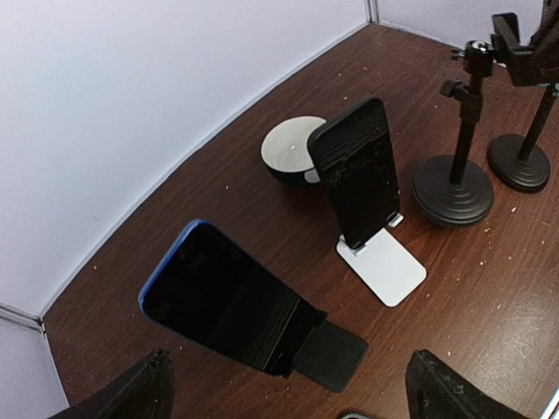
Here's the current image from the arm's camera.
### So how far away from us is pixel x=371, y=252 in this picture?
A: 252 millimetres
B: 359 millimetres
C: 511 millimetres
B

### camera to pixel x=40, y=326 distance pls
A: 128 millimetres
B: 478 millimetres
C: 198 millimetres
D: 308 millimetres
B

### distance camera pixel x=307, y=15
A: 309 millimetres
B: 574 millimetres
B

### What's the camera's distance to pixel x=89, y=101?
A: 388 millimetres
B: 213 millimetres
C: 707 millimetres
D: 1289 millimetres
A

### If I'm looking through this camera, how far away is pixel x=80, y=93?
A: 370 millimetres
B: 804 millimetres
A

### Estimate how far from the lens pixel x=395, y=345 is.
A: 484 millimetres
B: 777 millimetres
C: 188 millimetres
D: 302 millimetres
D

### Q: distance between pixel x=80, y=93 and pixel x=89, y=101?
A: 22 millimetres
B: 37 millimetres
A

